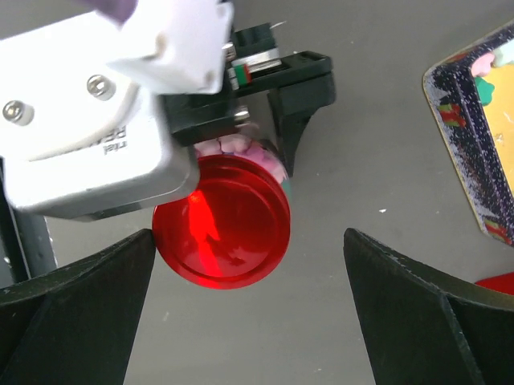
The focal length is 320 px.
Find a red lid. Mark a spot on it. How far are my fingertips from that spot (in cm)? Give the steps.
Where the fingertips would meet: at (249, 237), depth ~ 14.9 cm
Red lid: at (222, 236), depth ~ 14.6 cm
Forward = object depth - fingertip depth = 14.6 - 14.9 = -0.3 cm
Right of the fingertips ~ -1.2 cm
Down from the fingertips ~ -0.1 cm
Distance = sqrt(forward**2 + right**2 + down**2) = sqrt((-0.3)**2 + (-1.2)**2 + (-0.1)**2) = 1.2 cm
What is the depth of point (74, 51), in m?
0.069
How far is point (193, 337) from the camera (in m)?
0.312
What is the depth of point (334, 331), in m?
0.315
